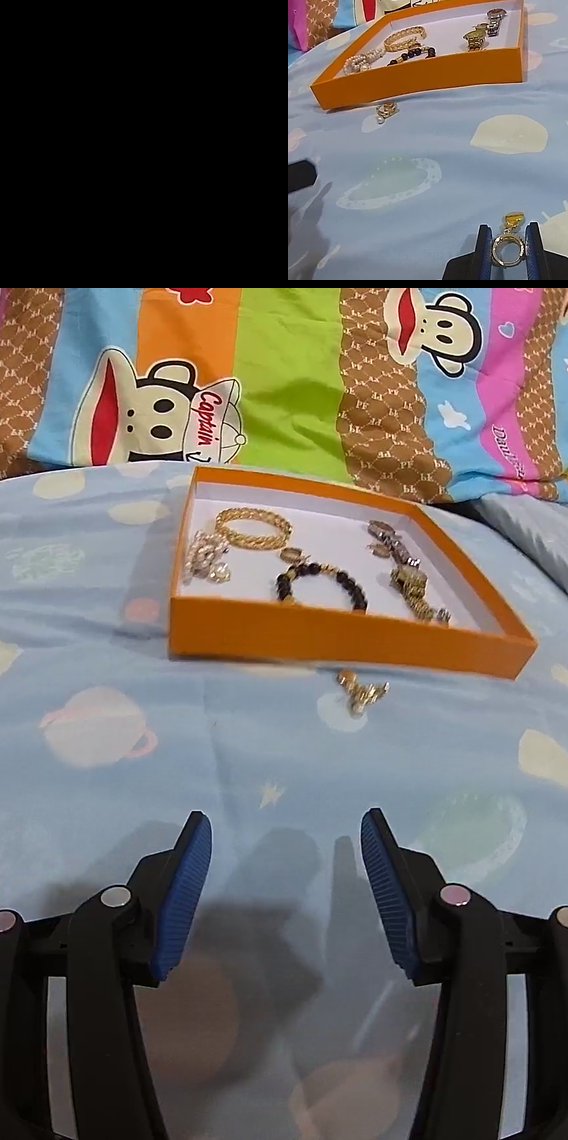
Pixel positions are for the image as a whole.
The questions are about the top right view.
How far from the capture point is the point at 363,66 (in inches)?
12.89

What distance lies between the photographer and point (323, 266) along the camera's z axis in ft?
0.504

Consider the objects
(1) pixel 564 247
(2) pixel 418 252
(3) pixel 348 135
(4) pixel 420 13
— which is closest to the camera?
(1) pixel 564 247

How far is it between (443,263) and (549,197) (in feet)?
0.206

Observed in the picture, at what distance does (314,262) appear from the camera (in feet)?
0.518

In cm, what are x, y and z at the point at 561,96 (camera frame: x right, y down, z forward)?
(9.4, -3.3, 18.8)

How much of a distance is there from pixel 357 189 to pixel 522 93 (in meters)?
0.137

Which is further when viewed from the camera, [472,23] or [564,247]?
[472,23]

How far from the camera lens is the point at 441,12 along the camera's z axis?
39.0 cm

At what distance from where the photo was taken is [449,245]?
0.440ft

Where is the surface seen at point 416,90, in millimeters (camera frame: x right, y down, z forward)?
(-11, -42, 244)

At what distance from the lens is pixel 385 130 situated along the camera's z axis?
0.227 m

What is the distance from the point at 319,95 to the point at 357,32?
264mm

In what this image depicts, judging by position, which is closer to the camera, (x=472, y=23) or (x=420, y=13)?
(x=472, y=23)

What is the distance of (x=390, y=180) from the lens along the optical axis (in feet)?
0.601

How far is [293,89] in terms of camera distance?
1.316 ft

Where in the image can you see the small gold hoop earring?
(507, 249)

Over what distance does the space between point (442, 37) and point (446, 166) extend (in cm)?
22.1
